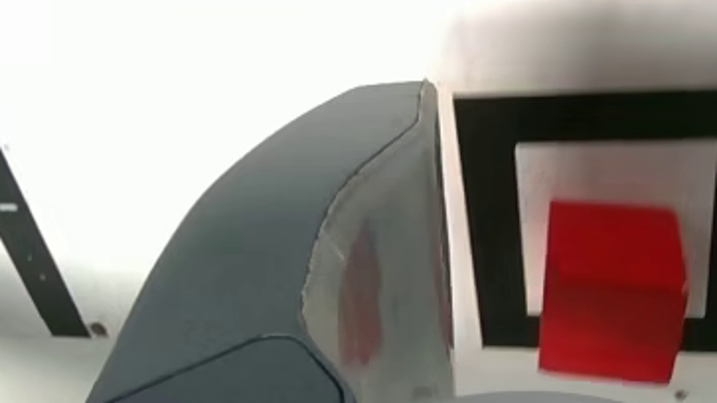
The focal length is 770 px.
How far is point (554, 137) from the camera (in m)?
0.240
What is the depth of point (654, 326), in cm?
22.3
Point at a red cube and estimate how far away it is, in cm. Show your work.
Location: (615, 287)
Edge pixels: (608, 378), (622, 206)
Apparent size = √((622 − 608)² + (378 − 206)²) = 173 px
Actual size ≈ 5.3 cm
Depth = focal length × actual size ÷ apparent size = 770 × 5.3 ÷ 173 = 23.6 cm
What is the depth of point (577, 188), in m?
0.248
